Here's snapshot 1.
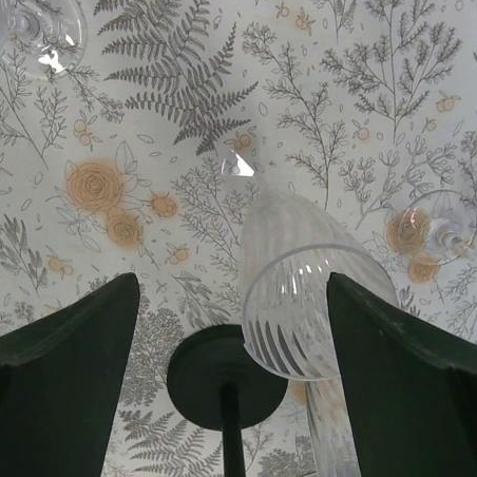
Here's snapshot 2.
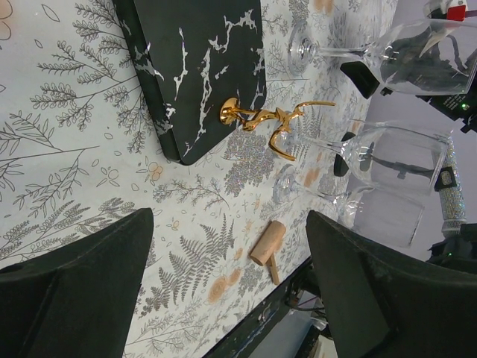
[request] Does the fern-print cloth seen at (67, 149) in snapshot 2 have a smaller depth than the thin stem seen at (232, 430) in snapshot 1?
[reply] yes
